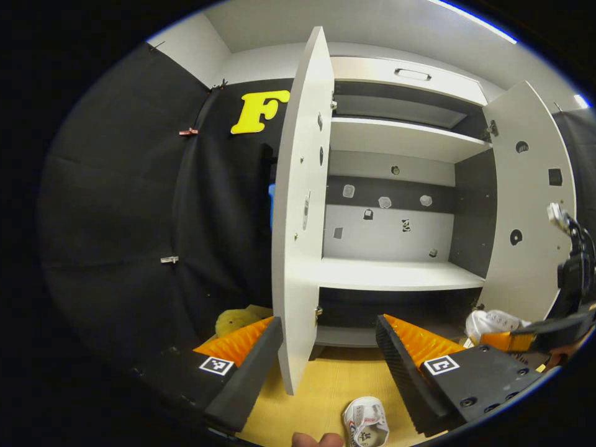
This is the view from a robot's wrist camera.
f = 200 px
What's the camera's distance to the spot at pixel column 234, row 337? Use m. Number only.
0.113
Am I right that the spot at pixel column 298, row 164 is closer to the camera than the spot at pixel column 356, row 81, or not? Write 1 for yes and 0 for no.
1
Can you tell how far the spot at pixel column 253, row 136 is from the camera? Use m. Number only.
0.887
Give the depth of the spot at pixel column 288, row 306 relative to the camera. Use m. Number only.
0.214
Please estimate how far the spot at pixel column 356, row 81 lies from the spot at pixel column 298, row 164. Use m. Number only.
0.453
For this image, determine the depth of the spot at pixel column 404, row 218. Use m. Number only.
0.632
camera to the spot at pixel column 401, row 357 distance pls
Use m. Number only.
0.075
